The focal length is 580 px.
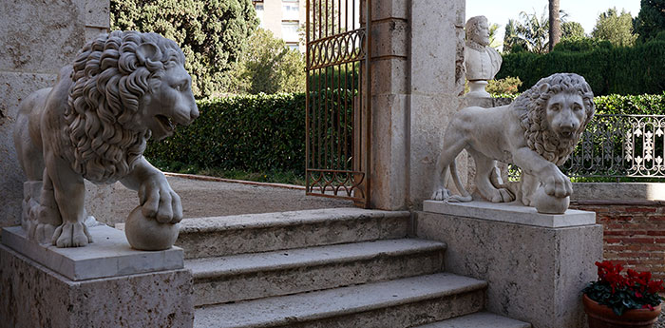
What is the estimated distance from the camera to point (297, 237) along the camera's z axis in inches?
164

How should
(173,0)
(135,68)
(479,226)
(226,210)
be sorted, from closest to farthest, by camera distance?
(135,68), (479,226), (226,210), (173,0)

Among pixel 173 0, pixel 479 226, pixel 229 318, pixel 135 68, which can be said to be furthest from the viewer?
pixel 173 0

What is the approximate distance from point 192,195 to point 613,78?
57.5ft

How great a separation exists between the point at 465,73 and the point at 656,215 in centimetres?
373

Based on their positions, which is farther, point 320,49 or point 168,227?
point 320,49

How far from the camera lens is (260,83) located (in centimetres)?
2155

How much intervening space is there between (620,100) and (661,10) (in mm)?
14342

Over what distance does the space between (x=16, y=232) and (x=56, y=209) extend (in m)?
0.48

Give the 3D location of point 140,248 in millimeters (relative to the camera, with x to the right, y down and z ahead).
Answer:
(-762, 335, 2303)

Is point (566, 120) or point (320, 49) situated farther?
point (320, 49)

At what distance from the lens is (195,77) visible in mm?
19641

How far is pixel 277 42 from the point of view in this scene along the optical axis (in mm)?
22250

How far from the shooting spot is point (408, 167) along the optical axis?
189 inches

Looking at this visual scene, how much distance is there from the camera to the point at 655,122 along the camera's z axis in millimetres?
8820

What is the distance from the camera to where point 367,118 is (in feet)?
16.3

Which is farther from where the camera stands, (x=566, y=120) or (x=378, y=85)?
(x=378, y=85)

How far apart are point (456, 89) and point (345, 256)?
209 centimetres

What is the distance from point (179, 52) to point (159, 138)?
34cm

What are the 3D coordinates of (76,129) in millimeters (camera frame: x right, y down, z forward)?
(-952, -127, 2162)

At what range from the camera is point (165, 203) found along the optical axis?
2.31m

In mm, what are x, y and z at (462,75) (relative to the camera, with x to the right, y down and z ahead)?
(1166, -794, 5227)

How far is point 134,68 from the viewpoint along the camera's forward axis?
209cm
